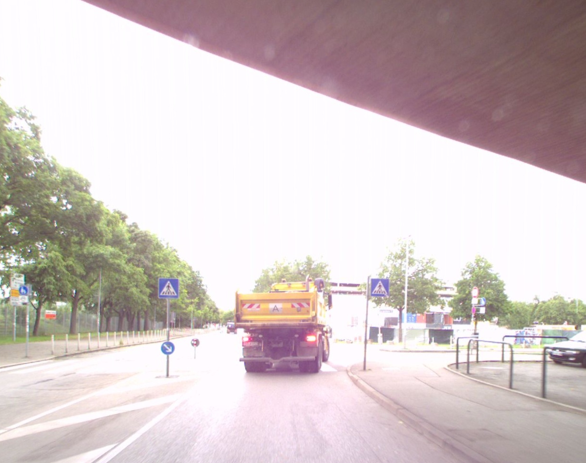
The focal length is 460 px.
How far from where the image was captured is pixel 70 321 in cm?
4608

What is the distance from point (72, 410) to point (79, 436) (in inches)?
79.3

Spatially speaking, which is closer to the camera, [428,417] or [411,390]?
[428,417]

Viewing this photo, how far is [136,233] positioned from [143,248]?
21.3 ft

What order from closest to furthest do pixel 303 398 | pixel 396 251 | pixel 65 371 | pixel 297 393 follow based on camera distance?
pixel 303 398
pixel 297 393
pixel 65 371
pixel 396 251

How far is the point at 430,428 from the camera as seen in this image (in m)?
5.79

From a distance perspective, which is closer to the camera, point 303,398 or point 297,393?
point 303,398

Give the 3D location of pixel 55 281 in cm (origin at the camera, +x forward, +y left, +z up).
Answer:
(3565, 1805, -387)

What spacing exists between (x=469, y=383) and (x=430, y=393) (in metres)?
2.06

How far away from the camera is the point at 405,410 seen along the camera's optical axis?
6.97 m

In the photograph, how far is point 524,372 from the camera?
1326 centimetres

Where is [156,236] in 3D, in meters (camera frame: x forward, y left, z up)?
(65.79, 18.84, -0.97)

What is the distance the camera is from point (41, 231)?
24156 millimetres

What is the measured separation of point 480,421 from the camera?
613cm

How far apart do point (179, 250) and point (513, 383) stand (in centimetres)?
6191

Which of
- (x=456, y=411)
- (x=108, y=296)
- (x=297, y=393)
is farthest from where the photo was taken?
(x=108, y=296)

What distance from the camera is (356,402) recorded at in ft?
27.5

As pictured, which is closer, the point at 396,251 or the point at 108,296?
the point at 396,251

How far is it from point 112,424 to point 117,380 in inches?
253

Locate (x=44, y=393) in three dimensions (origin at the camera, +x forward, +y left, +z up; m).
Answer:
(10.04, 5.60, -3.58)

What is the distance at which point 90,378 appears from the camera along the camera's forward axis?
13.1 m

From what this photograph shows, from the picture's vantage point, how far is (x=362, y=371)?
1353 cm

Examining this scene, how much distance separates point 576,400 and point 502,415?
112 inches
